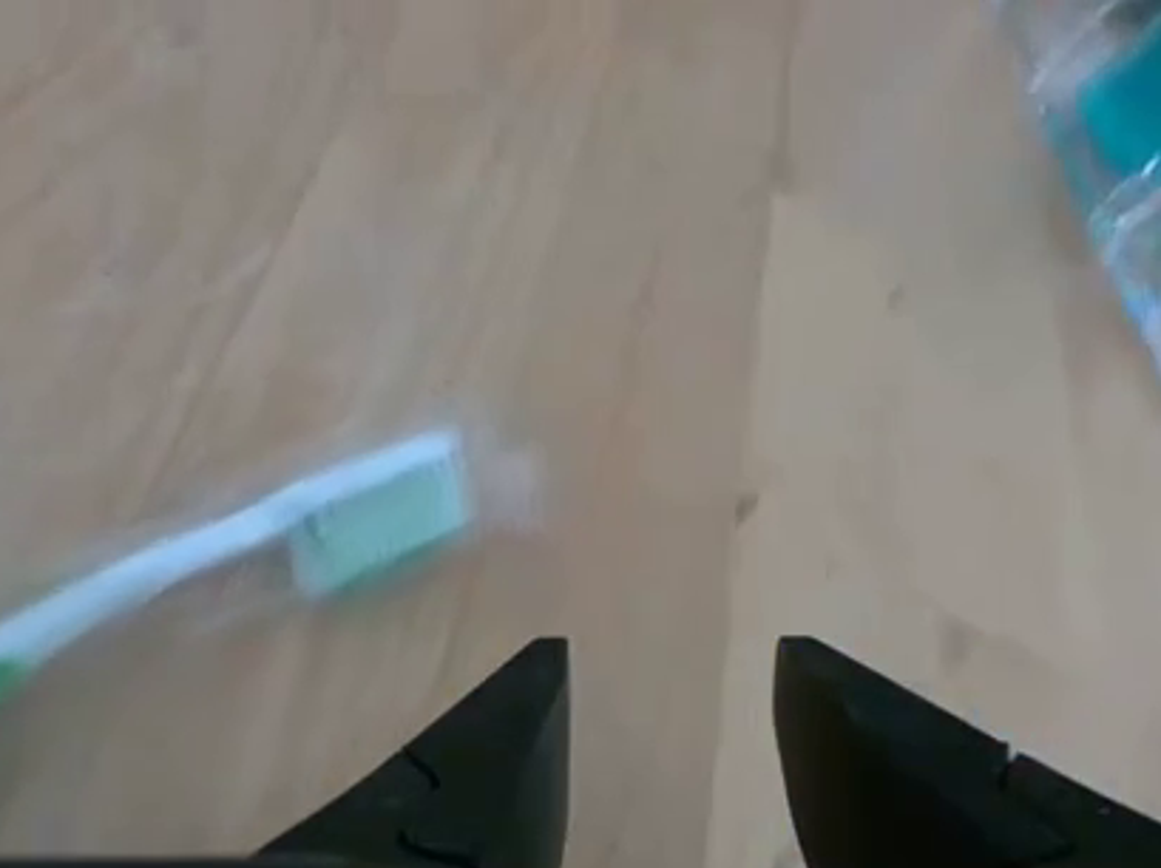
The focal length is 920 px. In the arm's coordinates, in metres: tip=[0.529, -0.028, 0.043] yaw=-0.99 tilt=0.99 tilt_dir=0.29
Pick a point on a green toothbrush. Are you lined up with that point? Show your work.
Green toothbrush: pixel (117, 582)
Where the gripper would land if it went straight down: (561, 756)
Offset right in the image ≈ -0.064 m
Offset up in the image ≈ 0.013 m
Image right, in the arm's axes = (cos(yaw), sin(yaw)) = (cos(-0.99), sin(-0.99)) = (0.549, -0.836)
Image up, in the arm's axes = (-sin(yaw), cos(yaw)) = (0.836, 0.549)
Move = offset right × image right + offset up × image up = -0.064 × (0.549, -0.836) + 0.013 × (0.836, 0.549) = (-0.024, 0.061) m
Goal = tip + move = (0.529, -0.028) + (-0.024, 0.061) = (0.505, 0.033) m
Distance to move = √((-0.024)² + 0.061²) = 0.066 m
Lined up (within 0.02 m)? 0.066 ≥ 0.02, so no
